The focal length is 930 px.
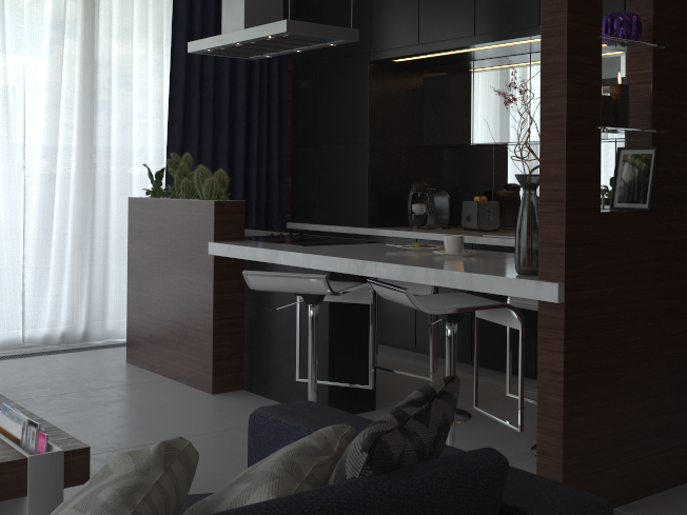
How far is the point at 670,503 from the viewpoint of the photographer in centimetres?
314

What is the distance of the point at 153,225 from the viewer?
5244 mm

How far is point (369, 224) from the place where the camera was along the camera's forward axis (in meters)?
6.17

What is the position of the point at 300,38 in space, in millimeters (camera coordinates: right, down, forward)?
(-221, -1130, 4745)

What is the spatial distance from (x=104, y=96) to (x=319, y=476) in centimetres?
495

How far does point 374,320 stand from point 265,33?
5.14ft

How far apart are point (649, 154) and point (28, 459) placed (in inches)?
84.0

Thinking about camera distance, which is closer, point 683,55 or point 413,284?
point 683,55

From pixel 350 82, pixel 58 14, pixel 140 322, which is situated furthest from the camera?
pixel 350 82

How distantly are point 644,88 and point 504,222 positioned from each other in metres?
2.97

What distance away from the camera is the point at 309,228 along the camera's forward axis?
6.66m

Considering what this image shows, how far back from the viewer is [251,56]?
5.48 meters

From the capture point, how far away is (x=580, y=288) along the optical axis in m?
2.93

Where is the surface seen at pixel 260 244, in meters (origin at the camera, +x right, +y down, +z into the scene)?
(-0.39, -0.06, 4.51)

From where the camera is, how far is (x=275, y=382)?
15.1 ft

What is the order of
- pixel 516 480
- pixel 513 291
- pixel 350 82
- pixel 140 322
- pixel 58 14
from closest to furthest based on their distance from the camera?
1. pixel 516 480
2. pixel 513 291
3. pixel 140 322
4. pixel 58 14
5. pixel 350 82

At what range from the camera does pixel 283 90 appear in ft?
22.6

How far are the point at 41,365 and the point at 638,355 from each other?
141 inches

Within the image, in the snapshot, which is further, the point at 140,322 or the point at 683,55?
the point at 140,322

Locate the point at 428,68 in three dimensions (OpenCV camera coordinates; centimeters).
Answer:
(58, -130, 631)

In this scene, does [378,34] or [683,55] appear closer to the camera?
[683,55]

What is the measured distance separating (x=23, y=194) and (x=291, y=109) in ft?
6.56

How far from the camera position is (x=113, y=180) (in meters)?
6.25
